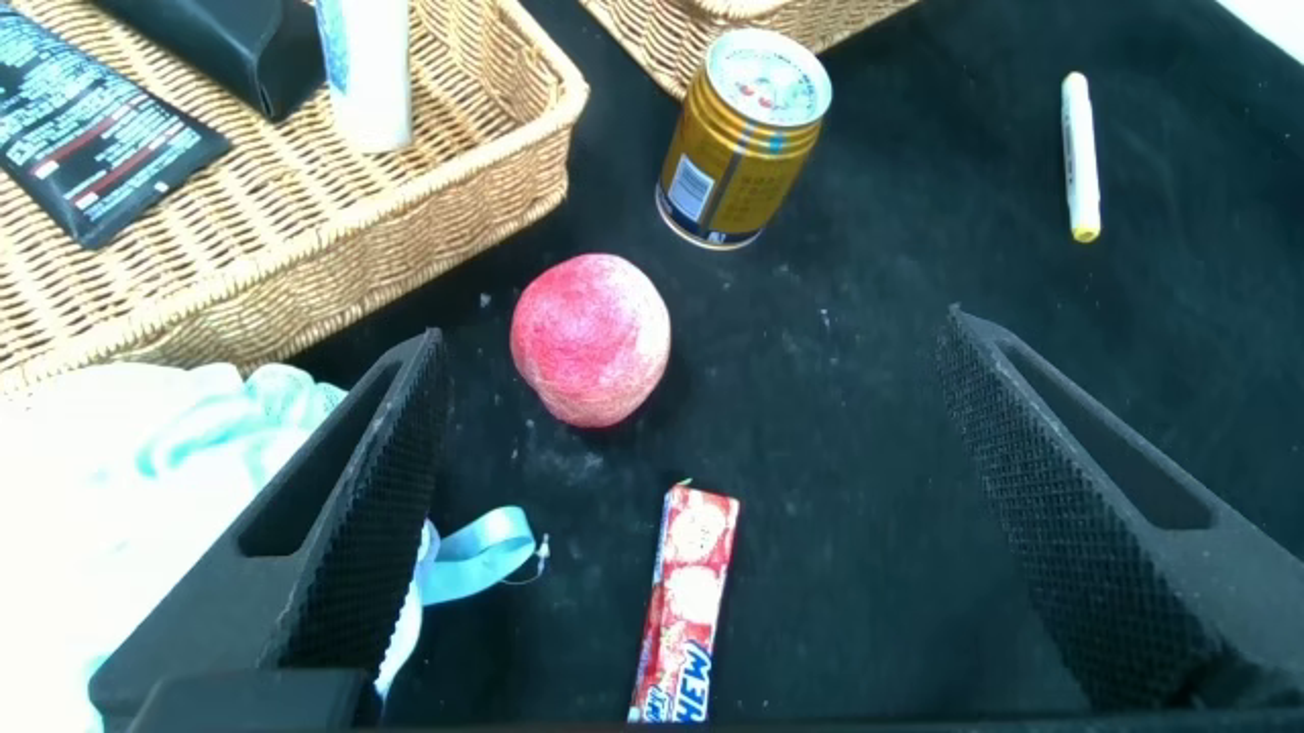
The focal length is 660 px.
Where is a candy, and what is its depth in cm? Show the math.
Position in the image: (699, 516)
Edges: (651, 602), (717, 614)
Apparent span = sqrt((717 - 651)^2 + (614 - 602)^2) = 67 px
Actual span: about 2.6 cm
Depth = focal length * actual span / apparent span = 660 * 2.6 / 67 = 25.6 cm
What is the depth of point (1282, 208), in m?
0.48
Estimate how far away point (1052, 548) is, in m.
0.09
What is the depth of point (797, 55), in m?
0.30
